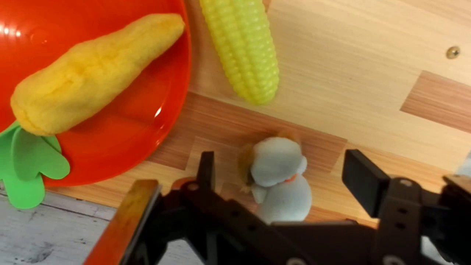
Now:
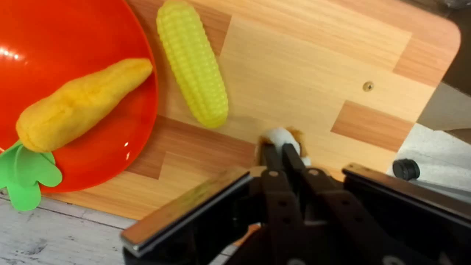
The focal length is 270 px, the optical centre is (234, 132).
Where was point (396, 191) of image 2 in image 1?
on the gripper
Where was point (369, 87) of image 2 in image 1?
[454, 54]
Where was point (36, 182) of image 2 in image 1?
[38, 173]
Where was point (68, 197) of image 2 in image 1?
[77, 192]
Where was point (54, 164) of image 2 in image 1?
[60, 152]
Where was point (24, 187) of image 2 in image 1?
[24, 179]
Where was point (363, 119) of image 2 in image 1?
[441, 94]
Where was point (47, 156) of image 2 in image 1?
[51, 142]
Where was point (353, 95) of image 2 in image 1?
[432, 64]
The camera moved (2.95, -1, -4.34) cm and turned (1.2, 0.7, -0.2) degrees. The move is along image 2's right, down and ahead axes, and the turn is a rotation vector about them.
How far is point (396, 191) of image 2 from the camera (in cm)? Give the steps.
Same point in image 1: it moves with the camera, so can't triangulate
Depth: about 10.7 cm
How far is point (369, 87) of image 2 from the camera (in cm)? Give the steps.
Same point in image 1: (454, 54)
Lens distortion: small
Corrected for the turn = (454, 54) rotated by (-1.2, -0.7, 0.2) degrees = (448, 62)
Parallax in x = 448 - 369 = 79 px
Pixels from centre = 448 - 234 = 214 px
Depth = (focal length * move right - pixels from centre * move ahead) / parallax = (270 * 2.95 - 214 * (-4.34)) / 79 = (796.5 - (-928.76)) / 79 = 1725.26 / 79 = 21.8 cm
